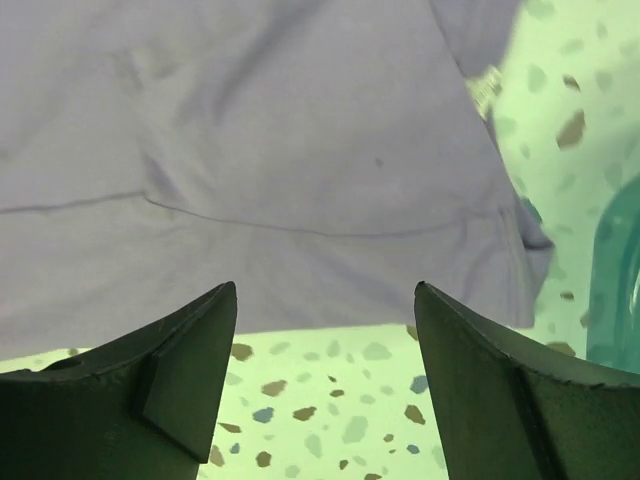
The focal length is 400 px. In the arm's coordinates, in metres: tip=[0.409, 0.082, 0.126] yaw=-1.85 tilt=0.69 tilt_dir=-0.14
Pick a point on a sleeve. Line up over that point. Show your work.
Sleeve: pixel (476, 27)
Going straight down, the gripper lands at: (344, 240)
Offset right in the image: about 0.073 m
Offset up in the image: about 0.126 m
Image right, in the arm's axes = (cos(yaw), sin(yaw)) = (cos(-1.85), sin(-1.85)) = (-0.276, -0.961)
Image up, in the arm's axes = (-sin(yaw), cos(yaw)) = (0.961, -0.276)
Move = offset right * image right + offset up * image up = 0.073 * (-0.276, -0.961) + 0.126 * (0.961, -0.276) = (0.101, -0.105) m
New position = tip + move = (0.409, 0.082) + (0.101, -0.105) = (0.510, -0.023) m
Distance to move = sqrt(0.101^2 + (-0.105)^2) = 0.146 m
Lined up already (within 0.02 m)? 0.146 >= 0.02, so no
